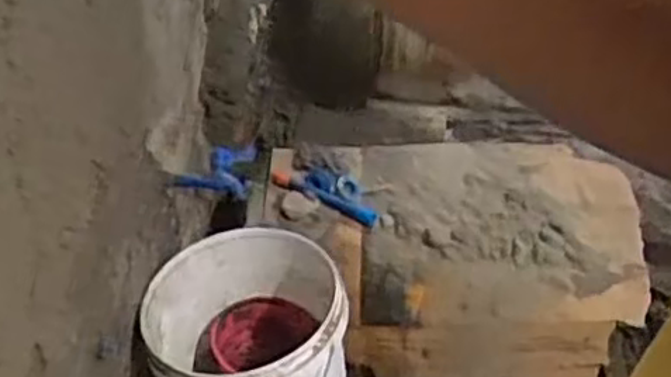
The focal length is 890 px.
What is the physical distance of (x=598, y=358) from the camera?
1.52 meters

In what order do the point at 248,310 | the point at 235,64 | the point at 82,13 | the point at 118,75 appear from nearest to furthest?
the point at 82,13 < the point at 118,75 < the point at 248,310 < the point at 235,64

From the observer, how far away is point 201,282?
141.5 centimetres

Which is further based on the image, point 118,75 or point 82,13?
point 118,75

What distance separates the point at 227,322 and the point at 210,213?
0.21 metres

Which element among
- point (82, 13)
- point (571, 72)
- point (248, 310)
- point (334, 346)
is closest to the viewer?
point (571, 72)

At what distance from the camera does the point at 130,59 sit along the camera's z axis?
120.0 cm

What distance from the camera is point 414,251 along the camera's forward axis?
4.906 ft

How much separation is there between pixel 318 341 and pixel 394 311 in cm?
21.5

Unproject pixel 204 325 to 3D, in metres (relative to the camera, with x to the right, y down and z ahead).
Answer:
(-0.214, 0.225, 1.459)

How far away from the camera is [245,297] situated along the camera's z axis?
1466 mm

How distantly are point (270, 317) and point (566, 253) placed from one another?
0.51 metres

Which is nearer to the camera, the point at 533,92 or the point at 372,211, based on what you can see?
the point at 533,92

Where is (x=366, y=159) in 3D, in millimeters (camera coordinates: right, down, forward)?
(56, -52, 1624)

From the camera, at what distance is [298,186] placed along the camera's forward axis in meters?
1.60

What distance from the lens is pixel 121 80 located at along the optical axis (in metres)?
1.19

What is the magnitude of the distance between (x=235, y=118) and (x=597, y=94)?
1442mm

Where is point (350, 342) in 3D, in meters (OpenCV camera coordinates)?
(0.026, 0.259, 1.494)

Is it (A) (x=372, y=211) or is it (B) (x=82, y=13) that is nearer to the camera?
(B) (x=82, y=13)

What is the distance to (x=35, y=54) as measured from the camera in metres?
0.90

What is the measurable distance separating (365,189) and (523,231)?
288 millimetres

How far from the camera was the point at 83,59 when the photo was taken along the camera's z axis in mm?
1040

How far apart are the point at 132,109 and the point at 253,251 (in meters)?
0.31
